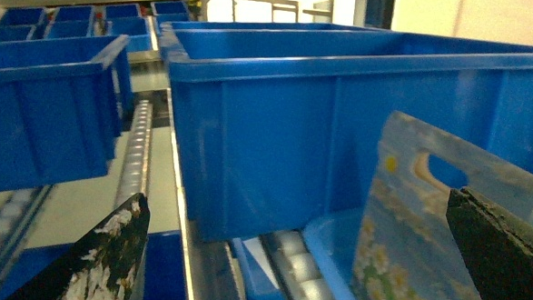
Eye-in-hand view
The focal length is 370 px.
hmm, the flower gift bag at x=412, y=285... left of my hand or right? Going by the photo, right.
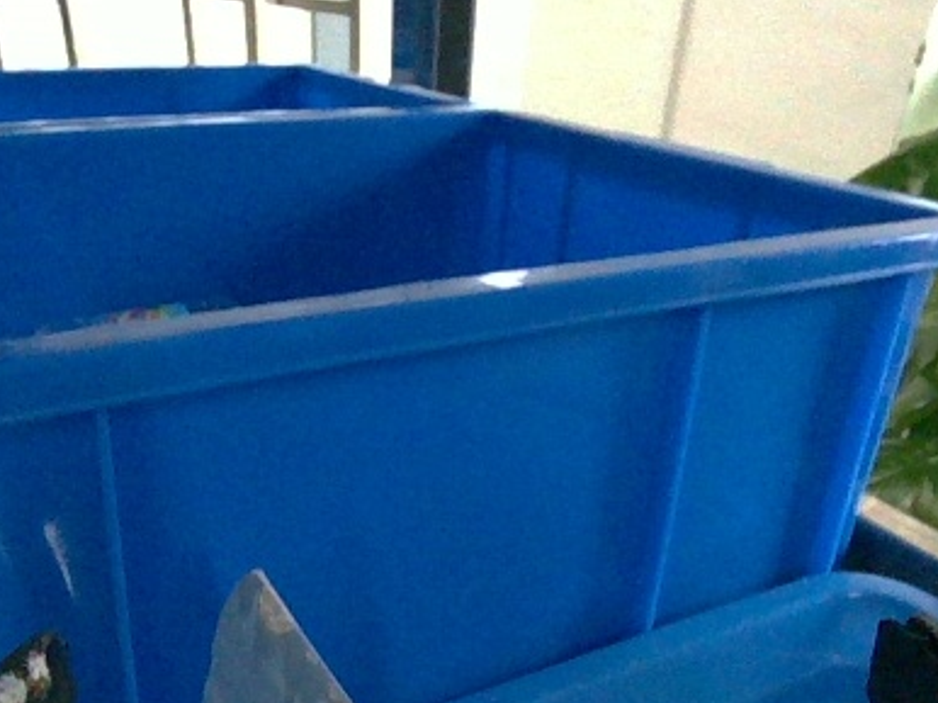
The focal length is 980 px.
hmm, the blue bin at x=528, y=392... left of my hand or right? Going by the photo, right.
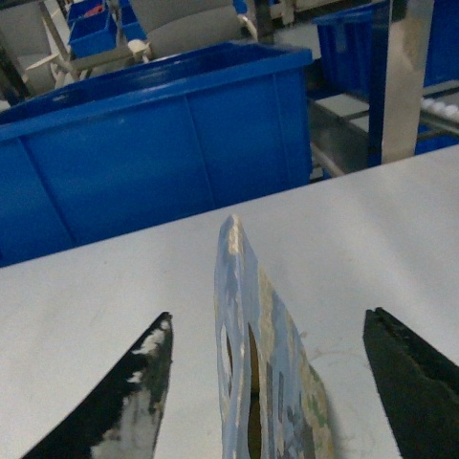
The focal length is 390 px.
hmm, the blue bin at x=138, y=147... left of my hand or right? Going by the photo, left.
